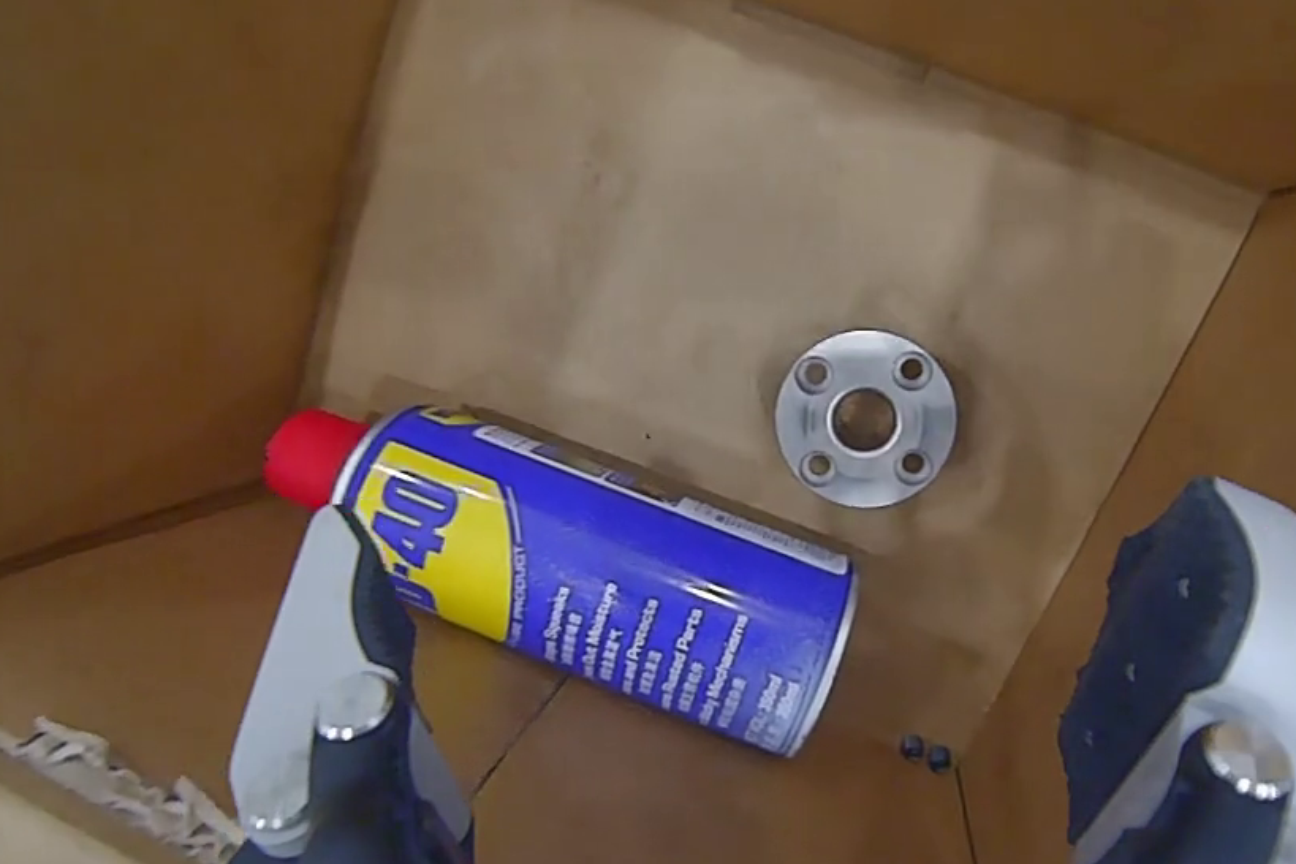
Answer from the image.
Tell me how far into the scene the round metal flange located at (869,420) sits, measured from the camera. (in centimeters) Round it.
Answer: The round metal flange located at (869,420) sits about 24 cm away.
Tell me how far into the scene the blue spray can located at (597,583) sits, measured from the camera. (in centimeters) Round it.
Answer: The blue spray can located at (597,583) sits about 22 cm away.
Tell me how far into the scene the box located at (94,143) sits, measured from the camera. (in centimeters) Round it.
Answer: The box located at (94,143) sits about 18 cm away.
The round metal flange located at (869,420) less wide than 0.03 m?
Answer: no
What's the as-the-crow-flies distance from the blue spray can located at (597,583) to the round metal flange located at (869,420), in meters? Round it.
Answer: The distance is about 0.10 m.
